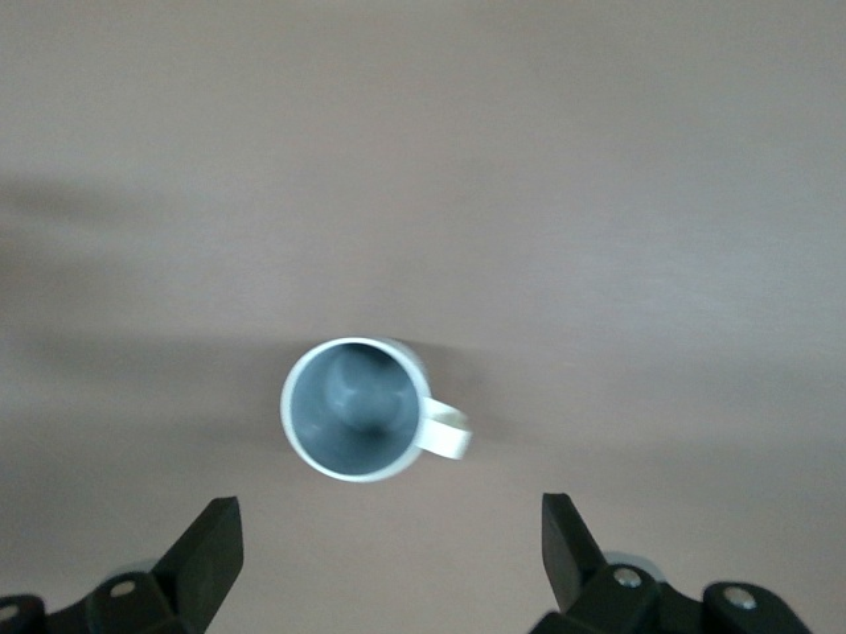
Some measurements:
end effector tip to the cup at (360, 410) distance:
22 centimeters
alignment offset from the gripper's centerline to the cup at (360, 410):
left by 4 centimeters; down by 3 centimeters
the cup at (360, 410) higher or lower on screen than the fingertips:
higher
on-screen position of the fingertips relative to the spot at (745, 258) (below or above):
below
